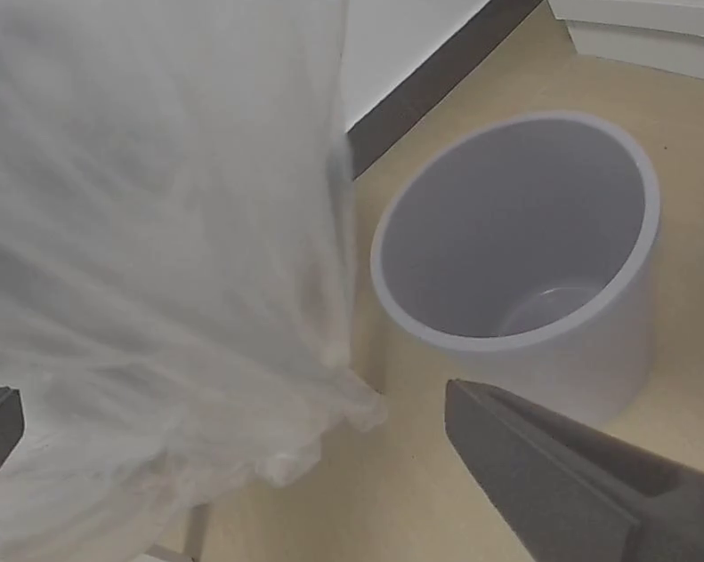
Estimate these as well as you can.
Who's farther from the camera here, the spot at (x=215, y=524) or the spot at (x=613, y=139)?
spot at (x=215, y=524)
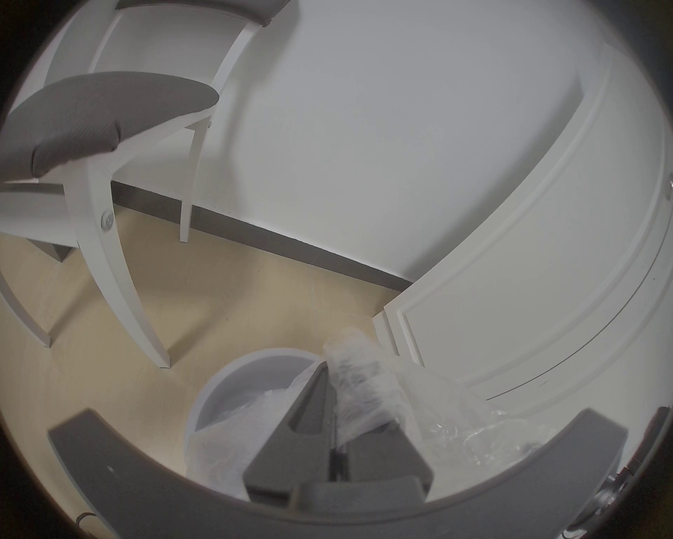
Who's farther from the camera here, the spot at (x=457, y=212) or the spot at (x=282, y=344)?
spot at (x=457, y=212)
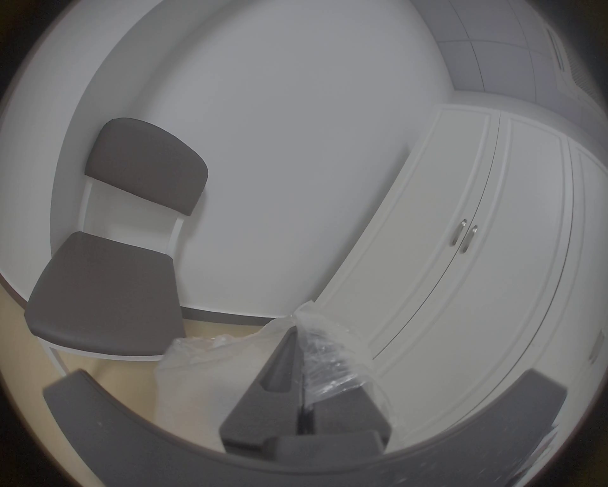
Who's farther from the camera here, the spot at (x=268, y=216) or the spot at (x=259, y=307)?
spot at (x=259, y=307)
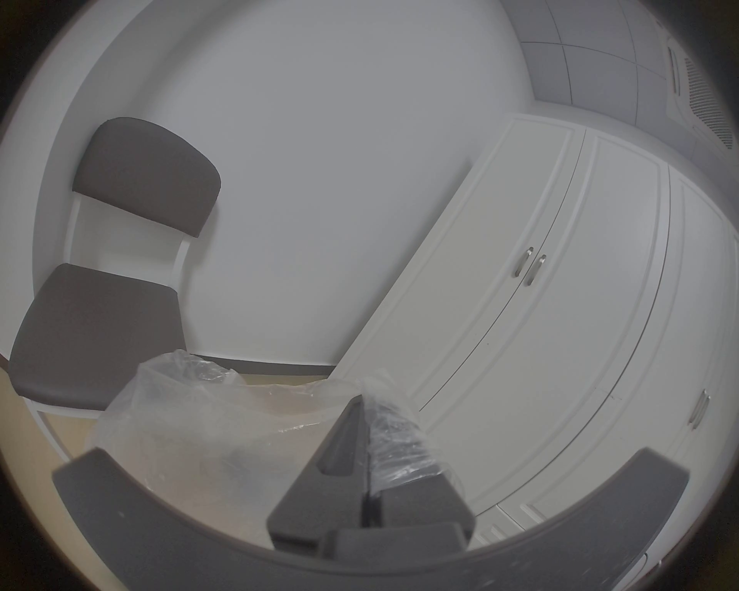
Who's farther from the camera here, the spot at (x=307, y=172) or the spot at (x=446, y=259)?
spot at (x=446, y=259)
